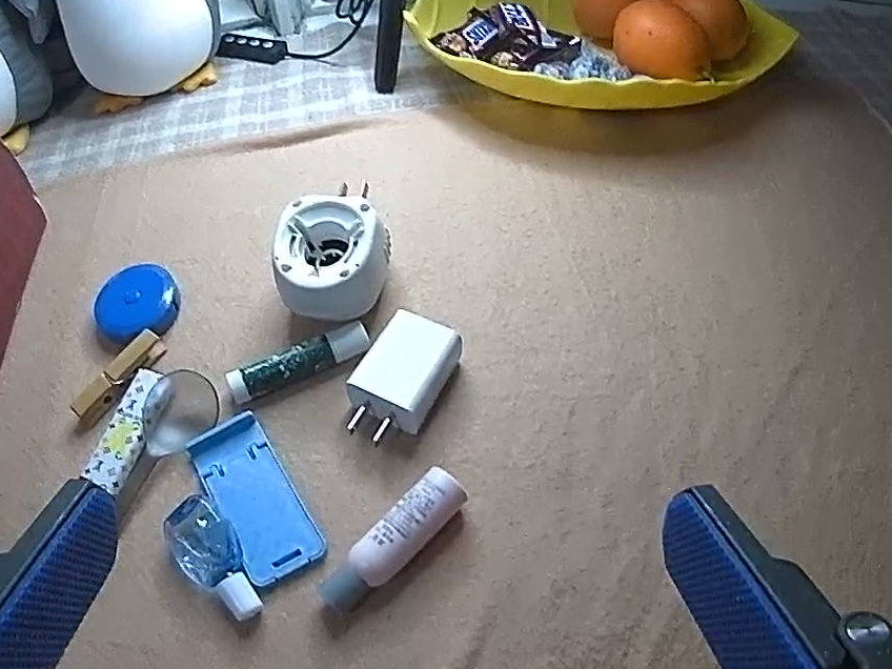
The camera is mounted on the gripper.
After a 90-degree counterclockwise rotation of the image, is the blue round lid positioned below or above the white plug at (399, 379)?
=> below
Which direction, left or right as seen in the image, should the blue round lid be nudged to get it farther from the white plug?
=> left
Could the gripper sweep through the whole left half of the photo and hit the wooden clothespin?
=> yes
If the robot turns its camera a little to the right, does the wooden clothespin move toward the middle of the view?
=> no
